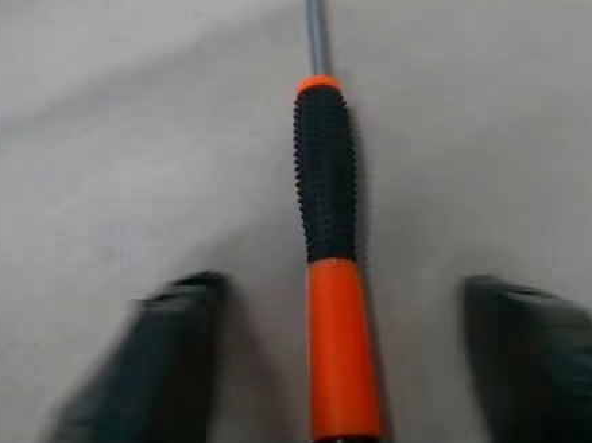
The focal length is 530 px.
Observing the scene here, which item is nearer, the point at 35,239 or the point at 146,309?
the point at 146,309

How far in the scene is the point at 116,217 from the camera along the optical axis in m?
0.114

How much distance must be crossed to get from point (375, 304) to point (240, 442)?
1.41 inches

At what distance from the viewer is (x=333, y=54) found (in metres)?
0.133

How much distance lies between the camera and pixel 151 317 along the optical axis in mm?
79

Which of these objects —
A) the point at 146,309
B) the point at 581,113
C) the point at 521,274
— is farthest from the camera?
the point at 581,113

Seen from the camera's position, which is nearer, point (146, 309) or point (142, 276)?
point (146, 309)

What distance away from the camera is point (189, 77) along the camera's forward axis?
5.16 inches

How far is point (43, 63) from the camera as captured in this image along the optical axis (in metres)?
0.135

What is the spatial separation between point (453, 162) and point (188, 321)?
2.73 inches

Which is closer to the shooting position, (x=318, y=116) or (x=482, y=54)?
(x=318, y=116)

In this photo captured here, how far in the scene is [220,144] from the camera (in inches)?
4.78

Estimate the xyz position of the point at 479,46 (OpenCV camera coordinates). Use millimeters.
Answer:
(46, -44, 135)

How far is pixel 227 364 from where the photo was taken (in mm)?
97

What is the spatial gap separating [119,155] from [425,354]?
79 mm

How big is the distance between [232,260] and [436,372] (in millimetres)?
45

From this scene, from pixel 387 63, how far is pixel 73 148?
0.078 metres

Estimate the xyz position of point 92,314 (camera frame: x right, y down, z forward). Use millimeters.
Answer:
(-41, 19, 104)

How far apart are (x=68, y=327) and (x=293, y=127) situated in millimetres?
65

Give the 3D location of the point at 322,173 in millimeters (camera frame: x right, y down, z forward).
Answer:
(5, -9, 103)

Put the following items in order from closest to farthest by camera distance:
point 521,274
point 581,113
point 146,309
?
1. point 146,309
2. point 521,274
3. point 581,113

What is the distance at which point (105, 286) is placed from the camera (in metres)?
0.106

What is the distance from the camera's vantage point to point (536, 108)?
4.95 inches
